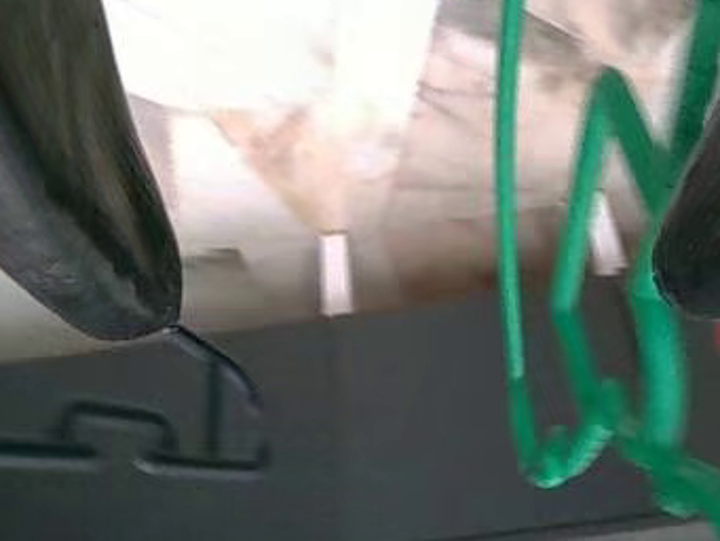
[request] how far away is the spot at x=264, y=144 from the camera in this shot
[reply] 114.2 centimeters
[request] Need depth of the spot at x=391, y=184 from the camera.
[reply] 122.4 centimeters
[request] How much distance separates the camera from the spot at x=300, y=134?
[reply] 112.9 centimeters
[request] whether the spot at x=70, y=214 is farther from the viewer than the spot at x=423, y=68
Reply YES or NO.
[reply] NO
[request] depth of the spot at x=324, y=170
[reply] 119.0 centimeters
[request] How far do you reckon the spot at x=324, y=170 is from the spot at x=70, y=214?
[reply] 112.4 centimeters
